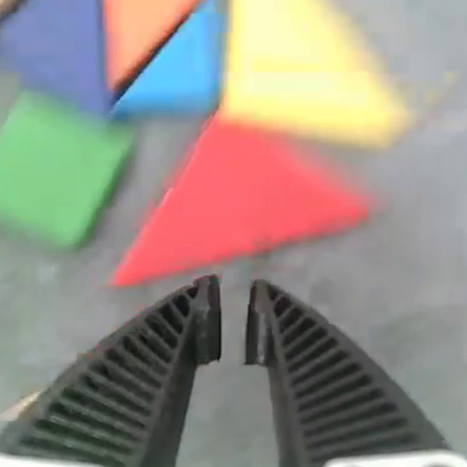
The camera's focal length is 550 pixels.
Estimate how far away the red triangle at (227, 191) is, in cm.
18.7
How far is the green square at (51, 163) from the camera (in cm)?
16.0
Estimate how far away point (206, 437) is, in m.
0.168
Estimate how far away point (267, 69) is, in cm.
18.8
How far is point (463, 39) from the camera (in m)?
0.227
